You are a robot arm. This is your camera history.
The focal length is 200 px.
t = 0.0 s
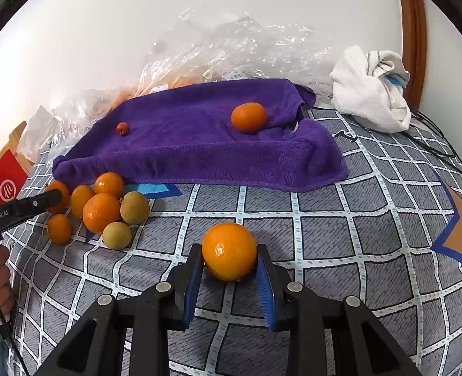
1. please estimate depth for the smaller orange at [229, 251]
0.101 m.
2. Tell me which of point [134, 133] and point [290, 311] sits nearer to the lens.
Point [290, 311].
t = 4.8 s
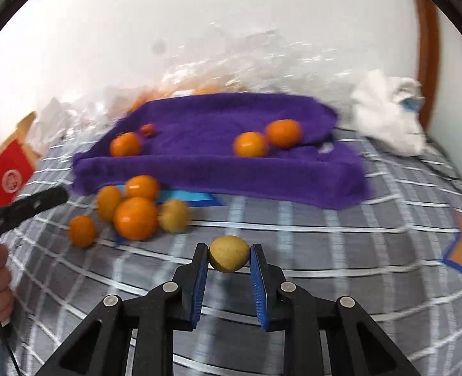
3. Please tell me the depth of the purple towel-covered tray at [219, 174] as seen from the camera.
0.178 m.
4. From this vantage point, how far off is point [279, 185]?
0.170 m.
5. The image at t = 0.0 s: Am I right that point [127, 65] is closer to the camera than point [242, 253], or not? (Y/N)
N.
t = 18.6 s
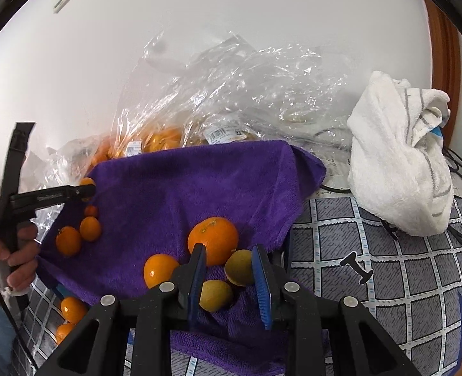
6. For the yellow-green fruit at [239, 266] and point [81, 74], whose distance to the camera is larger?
Point [81, 74].
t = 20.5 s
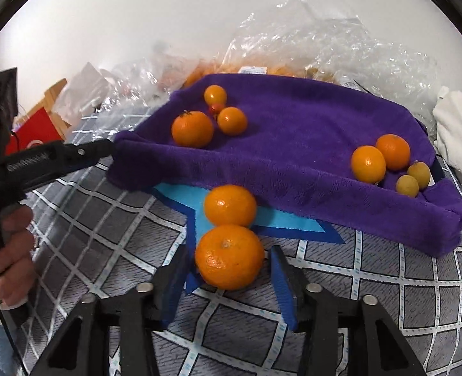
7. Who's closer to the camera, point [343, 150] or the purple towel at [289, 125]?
Point [343, 150].
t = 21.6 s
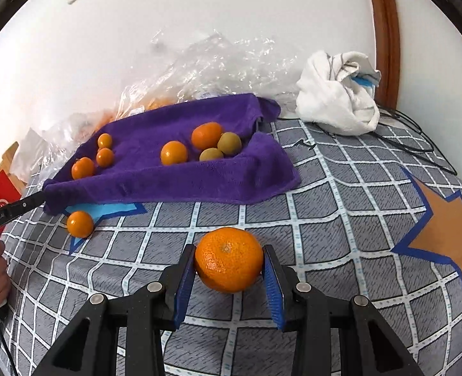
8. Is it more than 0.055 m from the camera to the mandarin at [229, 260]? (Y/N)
Y.
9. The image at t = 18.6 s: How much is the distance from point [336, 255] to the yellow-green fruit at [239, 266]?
0.081 m.
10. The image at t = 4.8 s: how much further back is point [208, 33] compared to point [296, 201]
0.187 m.
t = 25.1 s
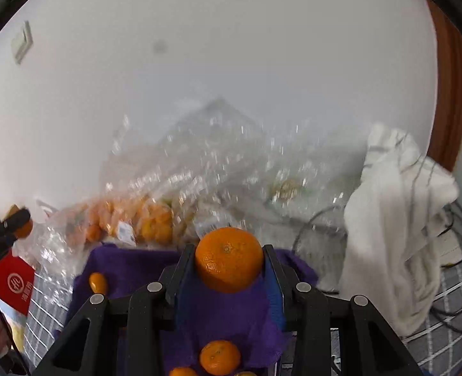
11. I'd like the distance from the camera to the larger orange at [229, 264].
0.095 m.
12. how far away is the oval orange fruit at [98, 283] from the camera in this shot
0.234 m.
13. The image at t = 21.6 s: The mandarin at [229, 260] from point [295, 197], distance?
0.097 m.
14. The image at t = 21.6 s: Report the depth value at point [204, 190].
0.177 m.
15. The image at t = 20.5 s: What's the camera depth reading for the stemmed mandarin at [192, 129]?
0.178 m.
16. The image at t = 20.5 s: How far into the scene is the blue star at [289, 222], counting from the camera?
0.136 m.
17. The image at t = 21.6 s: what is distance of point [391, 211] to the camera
0.130 m.
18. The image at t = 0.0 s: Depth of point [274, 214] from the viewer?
0.144 m.
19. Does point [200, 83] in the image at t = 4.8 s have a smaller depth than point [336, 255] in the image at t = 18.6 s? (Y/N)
N.
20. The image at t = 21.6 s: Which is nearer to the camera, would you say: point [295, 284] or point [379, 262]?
Point [295, 284].
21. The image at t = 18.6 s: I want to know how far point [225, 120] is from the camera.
0.266 m.
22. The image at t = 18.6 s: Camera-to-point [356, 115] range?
0.189 m.
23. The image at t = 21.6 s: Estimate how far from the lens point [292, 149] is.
0.223 m.
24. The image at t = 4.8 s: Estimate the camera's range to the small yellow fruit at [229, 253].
0.103 m.
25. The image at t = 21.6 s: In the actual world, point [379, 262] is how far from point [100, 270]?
0.225 m.
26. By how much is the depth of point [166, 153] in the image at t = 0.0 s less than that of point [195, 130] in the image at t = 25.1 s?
0.110 m.
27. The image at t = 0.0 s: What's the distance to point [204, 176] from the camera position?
0.173 m.
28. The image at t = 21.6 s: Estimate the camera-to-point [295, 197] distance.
0.169 m.
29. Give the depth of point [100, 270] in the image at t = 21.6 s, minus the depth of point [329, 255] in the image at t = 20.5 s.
0.023 m.
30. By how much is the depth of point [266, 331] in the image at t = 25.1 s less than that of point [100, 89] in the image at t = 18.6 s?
0.197 m.
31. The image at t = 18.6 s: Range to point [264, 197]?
0.193 m.
